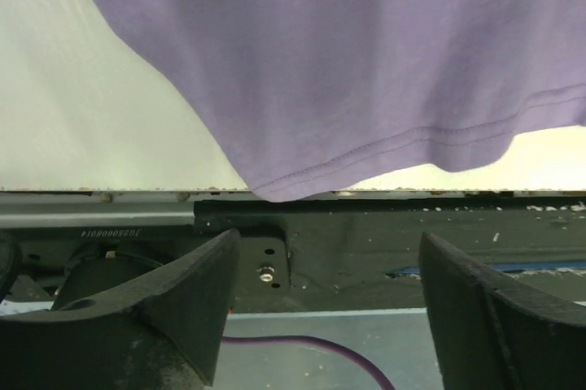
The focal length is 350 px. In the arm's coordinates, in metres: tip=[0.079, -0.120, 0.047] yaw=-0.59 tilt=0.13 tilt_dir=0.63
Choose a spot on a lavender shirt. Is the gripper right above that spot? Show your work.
Lavender shirt: pixel (343, 91)
Where the gripper would land: (324, 172)
Gap right in the picture ≈ 0.008 m
Gap up in the picture ≈ 0.046 m
Picture right, in the arm's axes = (cos(yaw), sin(yaw)) = (cos(-0.59), sin(-0.59)) = (0.831, -0.556)
Picture up, in the arm's axes = (-sin(yaw), cos(yaw)) = (0.556, 0.831)
Move = gap right · picture right + gap up · picture up = 0.008 · (0.831, -0.556) + 0.046 · (0.556, 0.831) = (0.032, 0.034) m
Target = tip + move = (0.079, -0.120) + (0.032, 0.034) = (0.111, -0.086) m
Length of the move = √(0.032² + 0.034²) = 0.047 m
Lined up (within 0.02 m)? 0.047 ≥ 0.02, so no
